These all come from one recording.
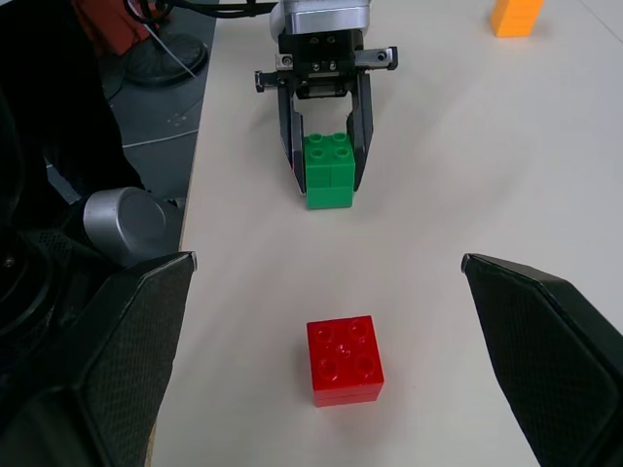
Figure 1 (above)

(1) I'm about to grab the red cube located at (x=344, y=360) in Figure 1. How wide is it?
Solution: 3.1 centimeters
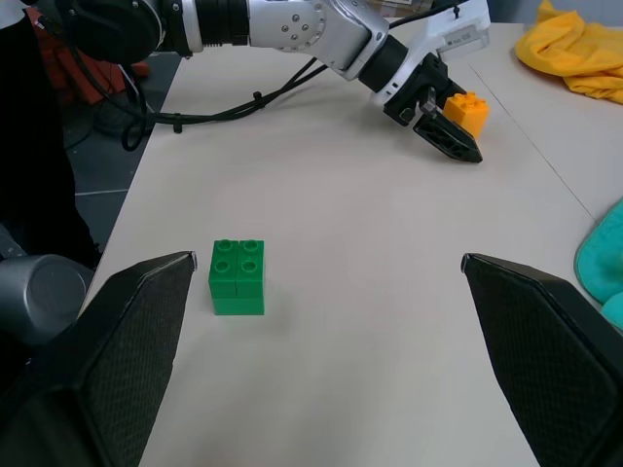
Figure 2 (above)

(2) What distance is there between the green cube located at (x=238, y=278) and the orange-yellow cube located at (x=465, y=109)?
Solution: 27.2 centimeters
